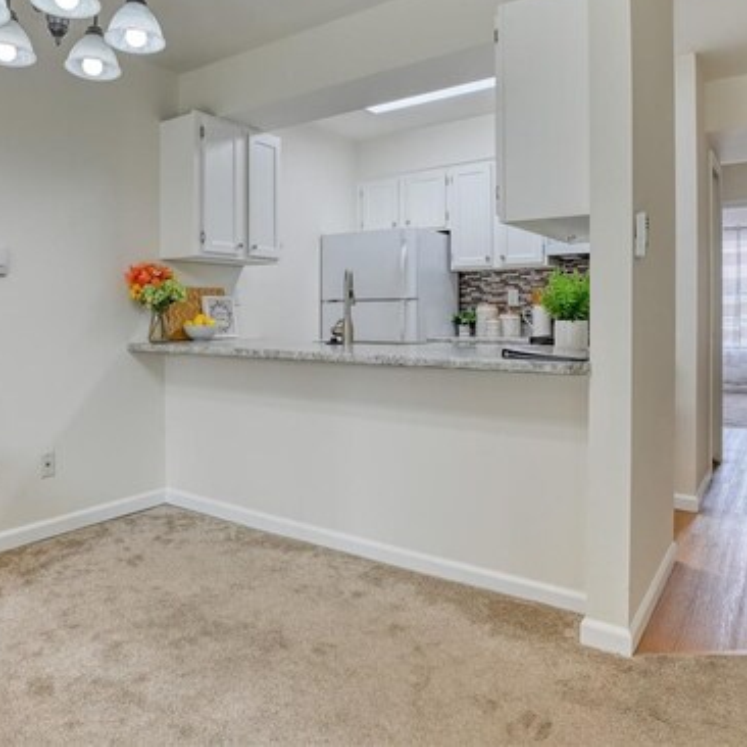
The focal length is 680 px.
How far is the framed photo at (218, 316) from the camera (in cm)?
418.0
